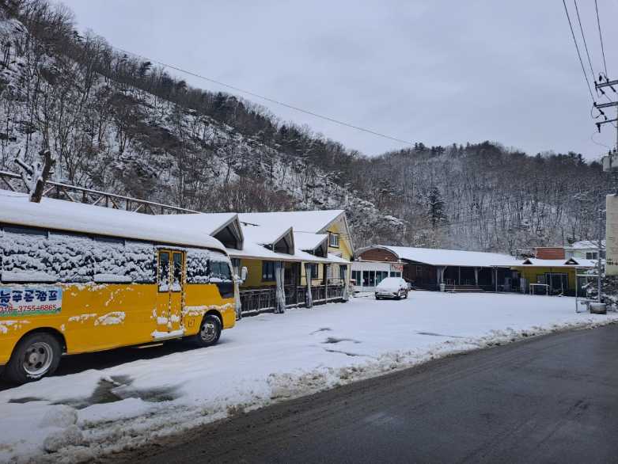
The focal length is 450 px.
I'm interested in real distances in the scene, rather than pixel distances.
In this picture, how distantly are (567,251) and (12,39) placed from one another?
204 feet

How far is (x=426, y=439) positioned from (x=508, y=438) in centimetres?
93

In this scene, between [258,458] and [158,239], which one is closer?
[258,458]

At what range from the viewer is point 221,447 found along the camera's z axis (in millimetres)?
4679

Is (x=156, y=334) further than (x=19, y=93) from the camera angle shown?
No

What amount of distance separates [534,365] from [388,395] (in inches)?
177

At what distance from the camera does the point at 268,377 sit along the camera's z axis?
768 centimetres

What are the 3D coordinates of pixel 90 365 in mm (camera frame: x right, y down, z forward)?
(-4249, 2594, 8660)

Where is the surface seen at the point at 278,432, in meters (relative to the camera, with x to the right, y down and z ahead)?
(-0.35, 2.33, 5.16)

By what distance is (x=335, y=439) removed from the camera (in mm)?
4953

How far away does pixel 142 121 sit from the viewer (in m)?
61.6

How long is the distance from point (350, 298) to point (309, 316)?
532 inches

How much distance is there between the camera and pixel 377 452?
15.0 feet

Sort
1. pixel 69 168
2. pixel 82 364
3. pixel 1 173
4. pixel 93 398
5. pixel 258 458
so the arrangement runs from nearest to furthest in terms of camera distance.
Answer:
pixel 258 458
pixel 93 398
pixel 82 364
pixel 1 173
pixel 69 168

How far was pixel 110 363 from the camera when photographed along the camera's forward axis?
29.2 ft

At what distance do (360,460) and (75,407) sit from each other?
400 cm

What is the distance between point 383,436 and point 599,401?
3842mm

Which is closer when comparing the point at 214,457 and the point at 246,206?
the point at 214,457

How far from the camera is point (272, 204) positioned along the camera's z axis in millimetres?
59901

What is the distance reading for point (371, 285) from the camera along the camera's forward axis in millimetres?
46382

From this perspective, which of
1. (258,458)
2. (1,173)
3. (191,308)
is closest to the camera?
(258,458)

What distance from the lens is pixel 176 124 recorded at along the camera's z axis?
74.3 m

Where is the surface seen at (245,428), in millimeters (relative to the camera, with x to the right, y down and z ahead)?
(-753, 2337, 5292)
